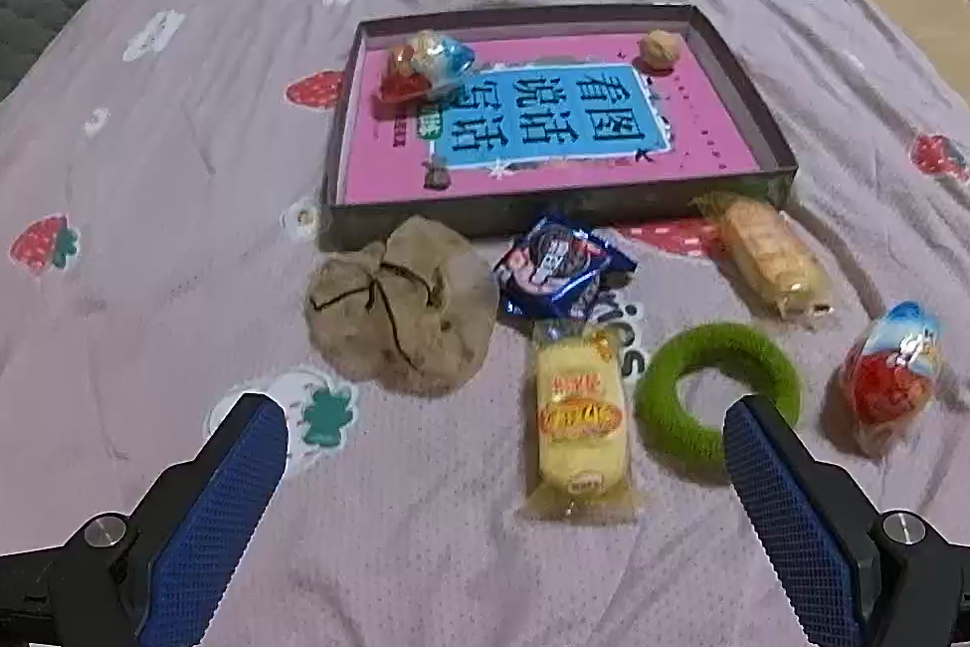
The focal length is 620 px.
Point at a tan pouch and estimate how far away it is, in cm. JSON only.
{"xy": [405, 304], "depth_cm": 29.5}
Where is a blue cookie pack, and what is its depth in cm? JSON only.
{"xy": [561, 264], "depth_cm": 33.7}
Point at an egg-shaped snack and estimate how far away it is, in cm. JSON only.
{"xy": [425, 65], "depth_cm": 44.0}
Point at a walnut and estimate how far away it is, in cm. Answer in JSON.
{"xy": [661, 50], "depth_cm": 48.1}
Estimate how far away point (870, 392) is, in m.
0.248
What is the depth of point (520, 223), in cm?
38.0
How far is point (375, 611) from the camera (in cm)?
22.1
